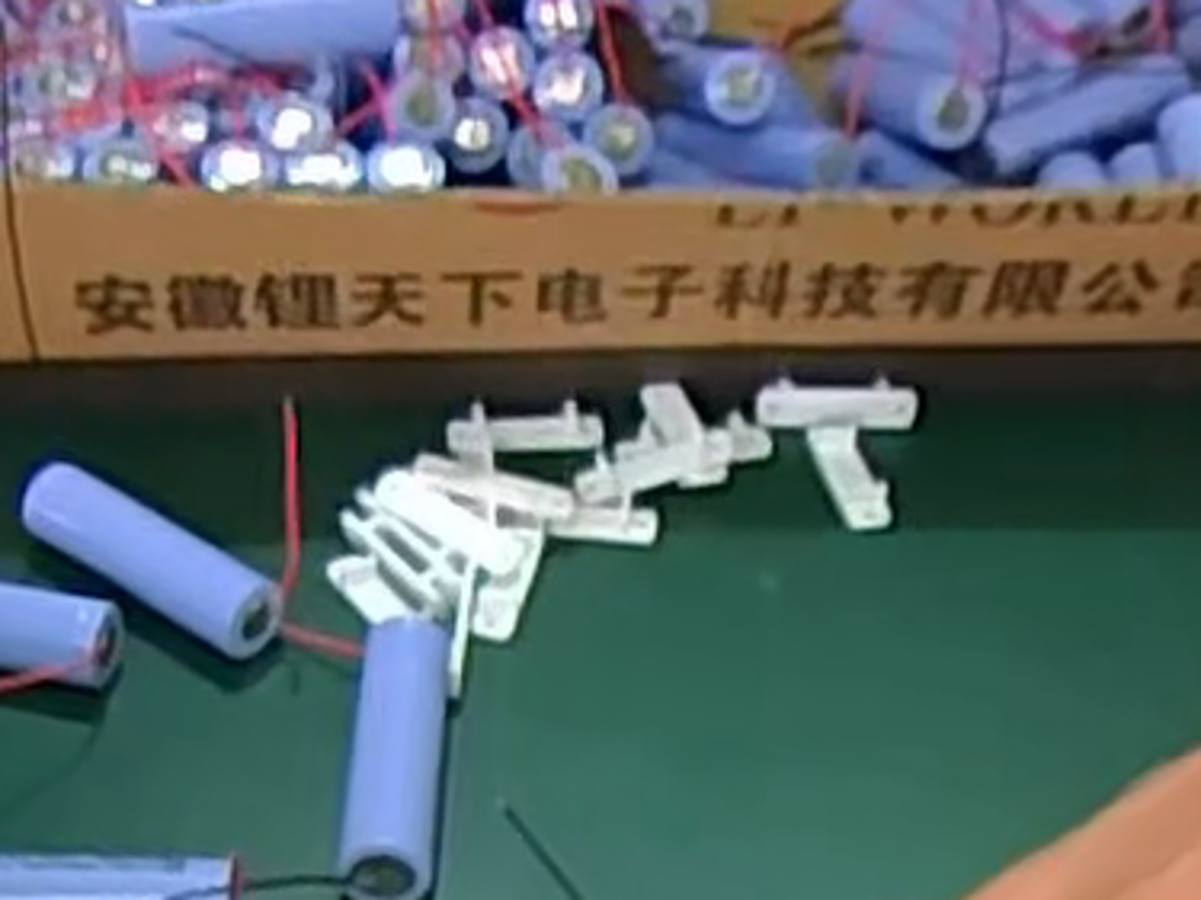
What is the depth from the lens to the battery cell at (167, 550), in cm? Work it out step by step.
Opposite edges: (27, 483), (275, 638)
Real size across the line of sight ≈ 6.4 cm
Size in pixels = √((275 − 27)² + (638 − 483)²) = 292 px
Focal length ≈ 2230 px
Distance = focal length × real size / size in pixels = 2230 × 6.4 / 292 = 48.9 cm
